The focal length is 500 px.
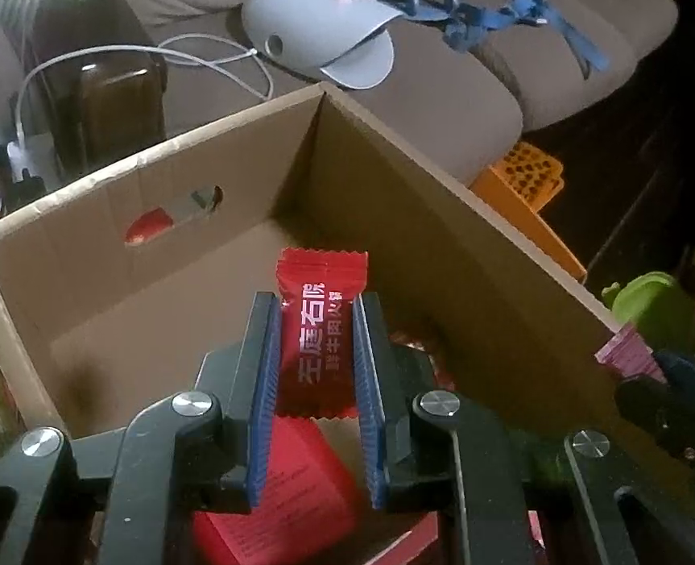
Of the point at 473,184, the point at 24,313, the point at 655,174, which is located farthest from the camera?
the point at 655,174

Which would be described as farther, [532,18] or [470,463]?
[532,18]

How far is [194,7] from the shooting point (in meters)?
0.646

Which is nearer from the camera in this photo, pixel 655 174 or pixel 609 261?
pixel 609 261

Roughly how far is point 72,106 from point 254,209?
0.172m

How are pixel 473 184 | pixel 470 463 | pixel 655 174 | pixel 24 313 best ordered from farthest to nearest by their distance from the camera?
pixel 655 174 → pixel 473 184 → pixel 24 313 → pixel 470 463

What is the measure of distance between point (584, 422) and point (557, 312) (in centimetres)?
8.3

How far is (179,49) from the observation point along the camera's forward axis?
24.20 inches

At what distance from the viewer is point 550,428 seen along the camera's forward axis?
30.4cm

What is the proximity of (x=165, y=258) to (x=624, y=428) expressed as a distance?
30.9 cm

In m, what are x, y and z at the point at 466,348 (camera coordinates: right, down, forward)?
(0.080, 0.047, 0.330)

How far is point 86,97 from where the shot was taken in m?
0.321

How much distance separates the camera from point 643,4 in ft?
3.982

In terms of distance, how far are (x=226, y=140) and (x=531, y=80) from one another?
70.0 centimetres

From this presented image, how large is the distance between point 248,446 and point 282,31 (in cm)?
63.3

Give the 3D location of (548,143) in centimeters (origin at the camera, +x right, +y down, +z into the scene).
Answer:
(59.9, -38.4, 134.1)

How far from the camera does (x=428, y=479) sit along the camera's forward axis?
7.4 centimetres

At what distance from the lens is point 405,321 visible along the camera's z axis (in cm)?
34.3

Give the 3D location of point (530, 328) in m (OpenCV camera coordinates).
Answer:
(0.107, 0.030, 0.279)

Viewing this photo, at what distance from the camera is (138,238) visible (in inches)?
11.42

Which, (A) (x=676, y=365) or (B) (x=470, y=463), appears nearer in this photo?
(B) (x=470, y=463)

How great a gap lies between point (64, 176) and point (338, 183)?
0.275 meters

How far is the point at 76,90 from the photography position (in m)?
0.323
